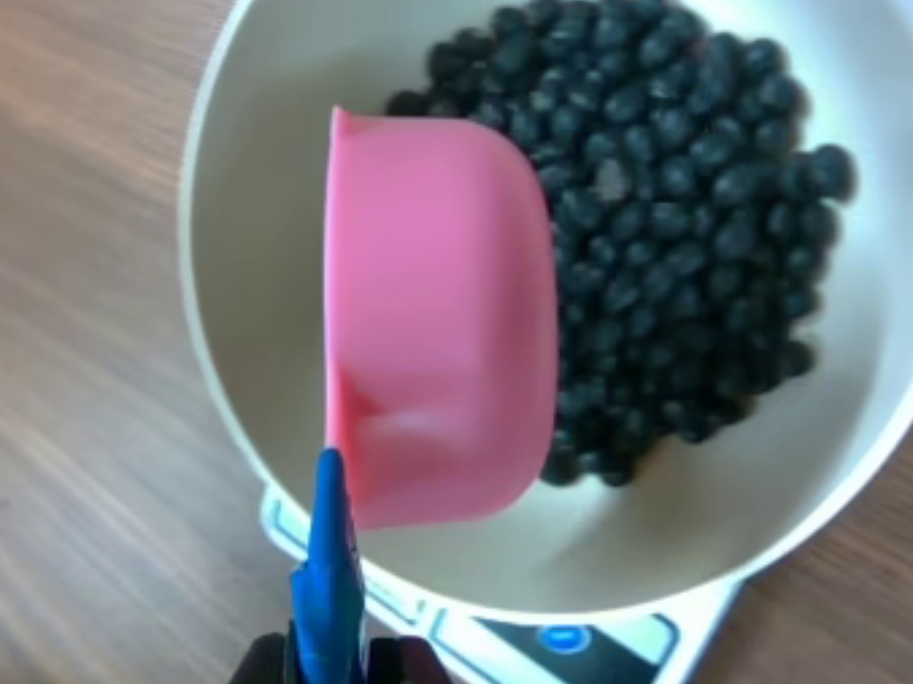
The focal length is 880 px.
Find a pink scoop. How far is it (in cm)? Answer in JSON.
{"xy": [438, 214], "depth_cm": 13.4}
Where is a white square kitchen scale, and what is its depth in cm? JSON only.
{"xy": [587, 682], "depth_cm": 26.3}
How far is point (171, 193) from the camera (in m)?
0.366
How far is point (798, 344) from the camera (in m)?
0.201
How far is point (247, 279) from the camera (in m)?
0.237
